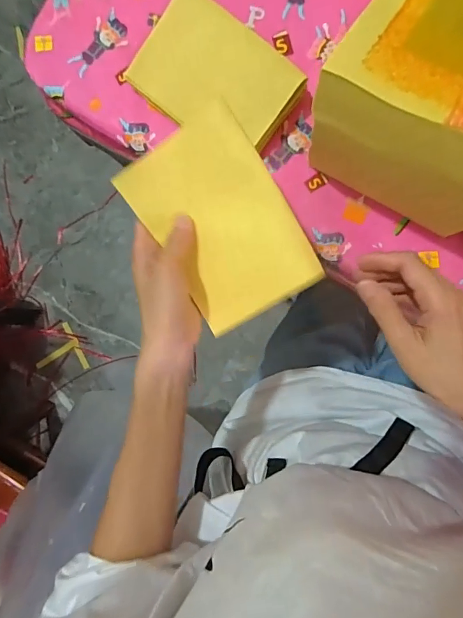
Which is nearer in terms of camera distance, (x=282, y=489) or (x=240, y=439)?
(x=282, y=489)

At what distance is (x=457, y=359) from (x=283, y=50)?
0.371m

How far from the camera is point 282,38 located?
0.456m

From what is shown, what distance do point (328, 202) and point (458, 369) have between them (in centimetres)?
22.1

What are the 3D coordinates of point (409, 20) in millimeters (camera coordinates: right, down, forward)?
(129, -208, 301)

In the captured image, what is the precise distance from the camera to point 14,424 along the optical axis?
122.8 cm

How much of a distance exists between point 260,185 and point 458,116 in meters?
0.143

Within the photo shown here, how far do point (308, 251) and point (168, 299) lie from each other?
119 millimetres

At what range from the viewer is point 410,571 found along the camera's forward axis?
0.240m

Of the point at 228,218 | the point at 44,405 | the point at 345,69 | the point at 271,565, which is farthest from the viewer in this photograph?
the point at 44,405

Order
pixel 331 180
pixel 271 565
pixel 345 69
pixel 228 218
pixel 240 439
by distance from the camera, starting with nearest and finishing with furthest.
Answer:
pixel 271 565
pixel 345 69
pixel 228 218
pixel 331 180
pixel 240 439

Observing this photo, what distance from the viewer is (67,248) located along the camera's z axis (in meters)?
1.250

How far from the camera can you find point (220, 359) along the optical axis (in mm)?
1222

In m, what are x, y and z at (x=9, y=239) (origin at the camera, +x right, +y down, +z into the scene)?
(-0.672, -0.211, 1.260)

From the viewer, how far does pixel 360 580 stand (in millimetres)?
227

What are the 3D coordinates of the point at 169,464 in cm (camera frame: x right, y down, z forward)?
(-5.4, 13.6, 36.5)

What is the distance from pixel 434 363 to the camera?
31.2 cm

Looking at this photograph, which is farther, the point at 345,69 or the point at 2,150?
the point at 2,150

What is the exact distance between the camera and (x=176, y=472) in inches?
14.80

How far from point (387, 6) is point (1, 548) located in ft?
2.667

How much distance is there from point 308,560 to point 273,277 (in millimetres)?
203

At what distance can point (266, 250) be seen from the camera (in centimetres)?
34.8

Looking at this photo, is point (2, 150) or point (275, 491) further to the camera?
point (2, 150)
